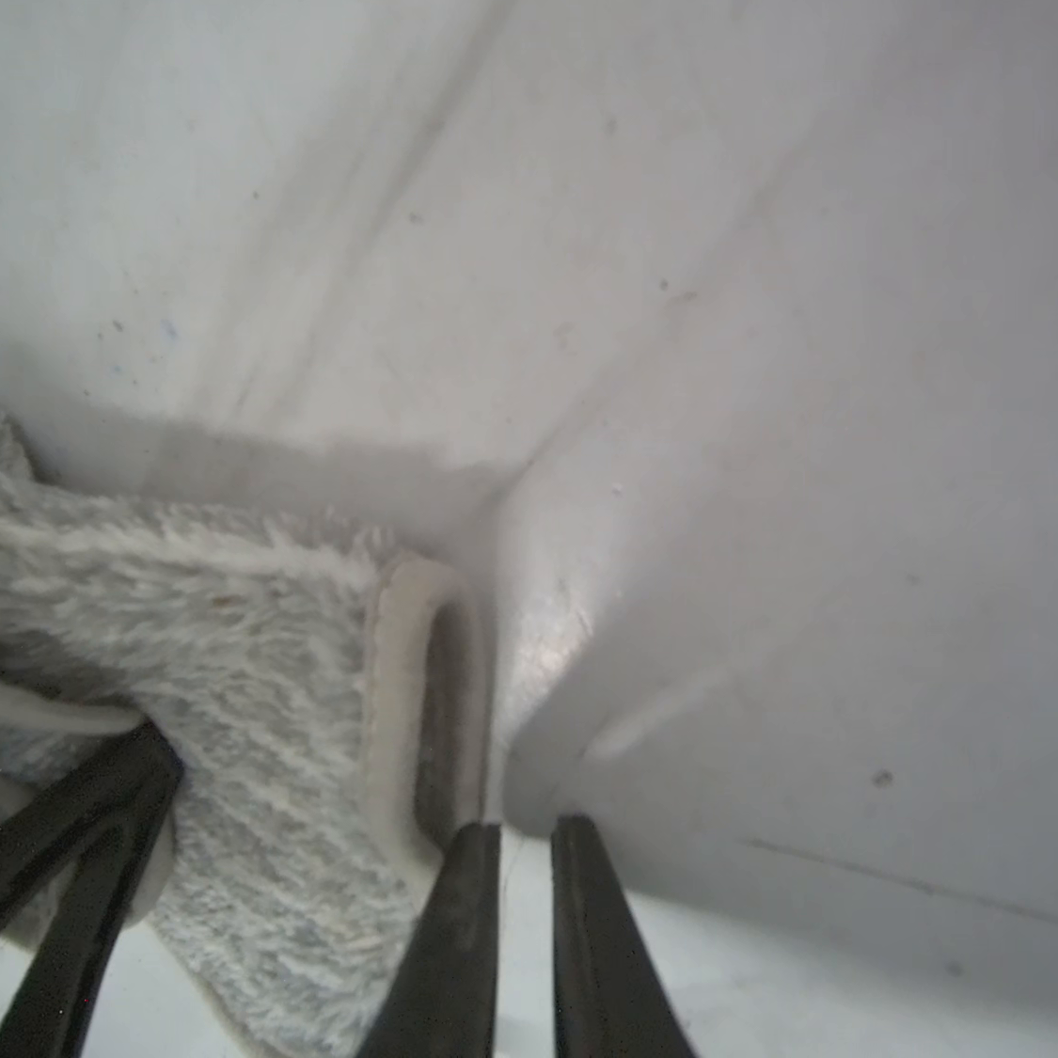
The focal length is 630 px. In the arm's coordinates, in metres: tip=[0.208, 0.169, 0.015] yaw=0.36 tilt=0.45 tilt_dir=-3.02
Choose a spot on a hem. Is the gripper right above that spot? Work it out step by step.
Hem: pixel (422, 788)
Where the gripper would land: (541, 837)
Offset right in the picture ≈ -0.018 m
Offset up in the picture ≈ 0.007 m
Picture right, in the arm's axes = (cos(yaw), sin(yaw)) = (cos(0.36), sin(0.36)) = (0.936, 0.352)
Picture up, in the arm's axes = (-sin(yaw), cos(yaw)) = (-0.352, 0.936)
Move = offset right × picture right + offset up × picture up = -0.018 × (0.936, 0.352) + 0.007 × (-0.352, 0.936) = (-0.019, 0.000) m
Target = tip + move = (0.208, 0.169) + (-0.019, 0.000) = (0.189, 0.169) m
Length of the move = √((-0.019)² + 0.000²) = 0.019 m
Lined up (within 0.02 m)? 0.019 < 0.02, so yes
